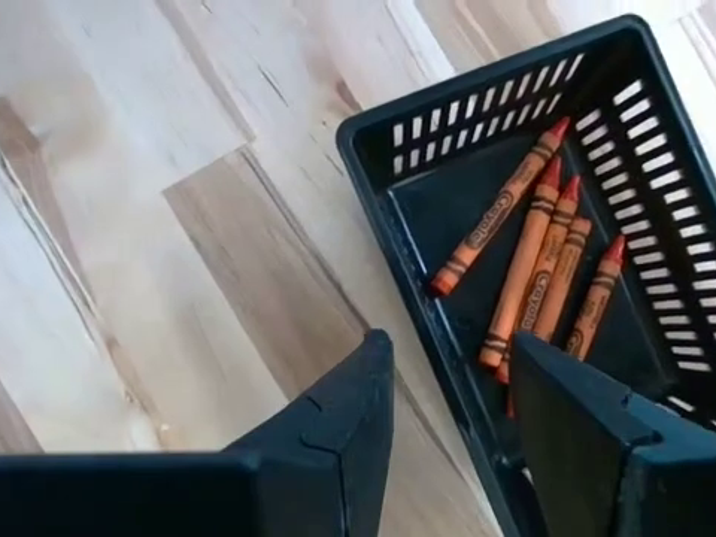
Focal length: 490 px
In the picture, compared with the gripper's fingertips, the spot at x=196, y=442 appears lower.
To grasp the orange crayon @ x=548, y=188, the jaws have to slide right.
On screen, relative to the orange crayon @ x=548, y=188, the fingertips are lower.
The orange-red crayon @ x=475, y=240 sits 9.3 centimeters from the gripper's fingertips.
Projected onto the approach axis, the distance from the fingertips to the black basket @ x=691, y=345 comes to 7.5 centimeters.
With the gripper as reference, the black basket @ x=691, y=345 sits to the right.
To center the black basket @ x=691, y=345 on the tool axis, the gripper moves 10.1 centimeters right and 4.1 centimeters down.
